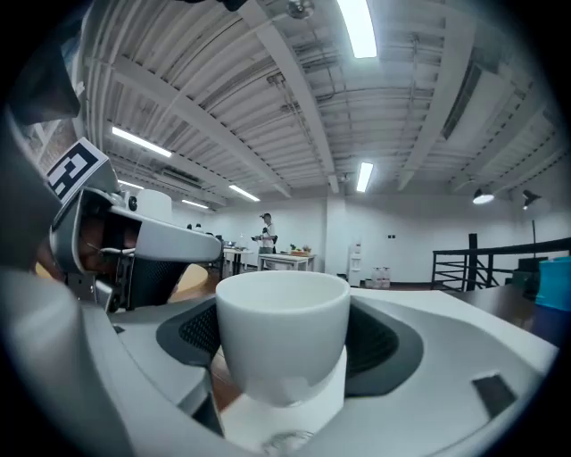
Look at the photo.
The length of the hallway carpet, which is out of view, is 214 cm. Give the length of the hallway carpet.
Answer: 214 cm
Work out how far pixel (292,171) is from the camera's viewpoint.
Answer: 3.31 metres
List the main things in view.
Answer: White cup, grey gripper, black-and-white marker, ceiling lights, person, tables, black railing, blue object
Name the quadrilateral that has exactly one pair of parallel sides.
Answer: It is called a trapezoid, or a trapezium in British English.
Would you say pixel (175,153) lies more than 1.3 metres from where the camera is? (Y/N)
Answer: Y
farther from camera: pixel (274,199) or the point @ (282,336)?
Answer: pixel (274,199)
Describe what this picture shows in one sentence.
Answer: A wide-angle view from a gripper shows a white cup between its grey jaws, in a large white room with a beamed ceiling, bright lights and a person standing in the background.
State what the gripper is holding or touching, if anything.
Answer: It appears to be holding a white cup between its jaws.
